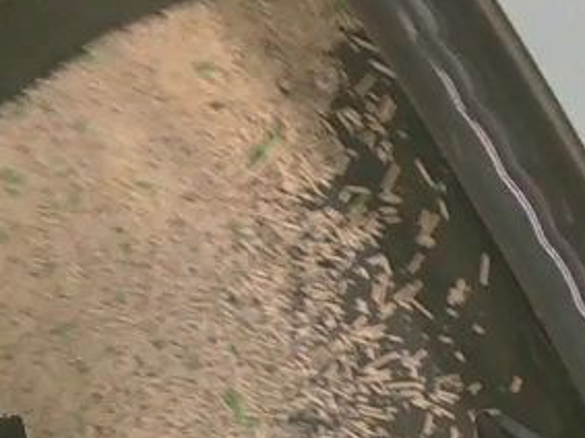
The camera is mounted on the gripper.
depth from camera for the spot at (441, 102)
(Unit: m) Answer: 0.226 m
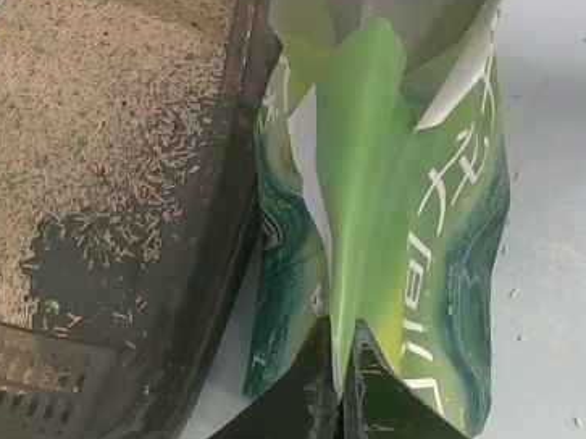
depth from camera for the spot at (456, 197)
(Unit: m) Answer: 0.245 m
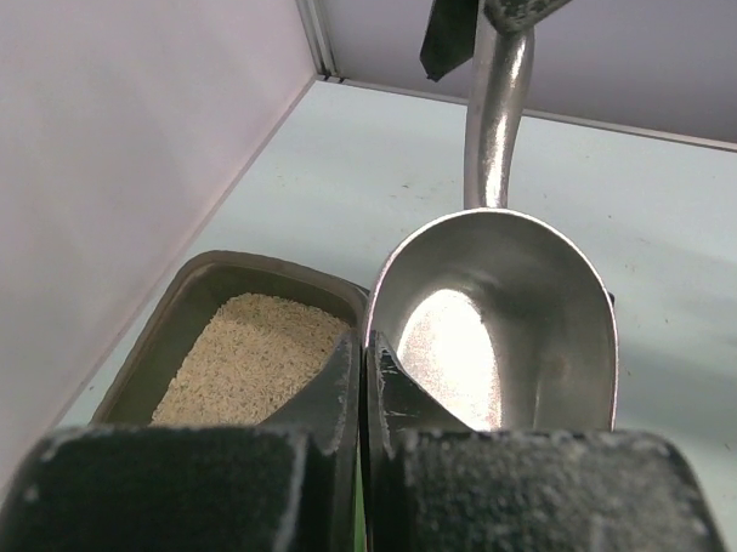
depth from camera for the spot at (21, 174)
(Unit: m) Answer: 0.435 m
